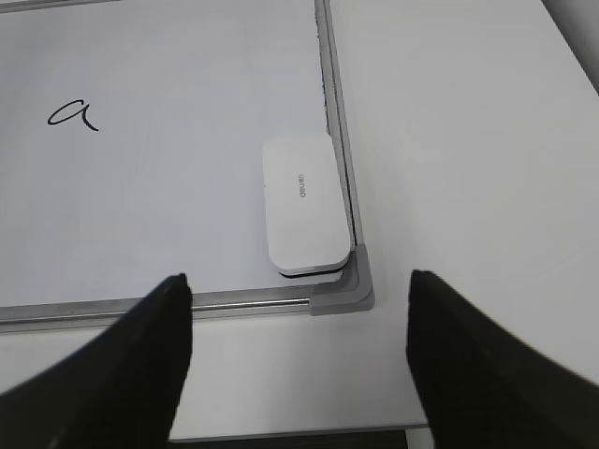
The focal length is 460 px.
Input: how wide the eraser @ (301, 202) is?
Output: about 5.9 centimetres
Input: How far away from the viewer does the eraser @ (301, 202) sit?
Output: about 35.0 centimetres
